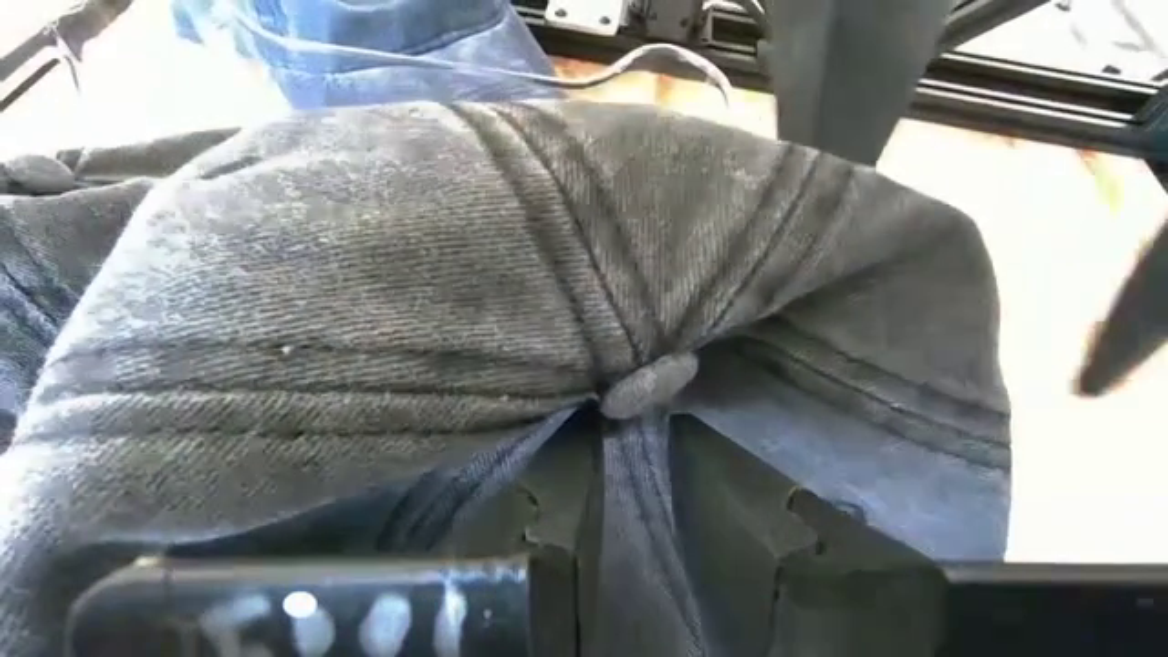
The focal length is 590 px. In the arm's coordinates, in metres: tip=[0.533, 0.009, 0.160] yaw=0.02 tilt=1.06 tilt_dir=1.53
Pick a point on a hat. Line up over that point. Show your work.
Hat: pixel (546, 291)
Spot straight below the gripper: (643, 436)
Error right in the picture ≈ -0.020 m
Error up in the picture ≈ 0.007 m
Picture right, in the arm's axes = (cos(yaw), sin(yaw)) = (cos(0.02), sin(0.02)) = (1.000, 0.020)
Picture up, in the arm's axes = (-sin(yaw), cos(yaw)) = (-0.020, 1.000)
Move = error right × picture right + error up × picture up = -0.020 × (1.000, 0.020) + 0.007 × (-0.020, 1.000) = (-0.020, 0.007) m
New position = tip + move = (0.533, 0.009) + (-0.020, 0.007) = (0.513, 0.016) m
Distance to move = √((-0.020)² + 0.007²) = 0.021 m
Lined up before the move (within 0.02 m)? 0.021 ≥ 0.02, so no
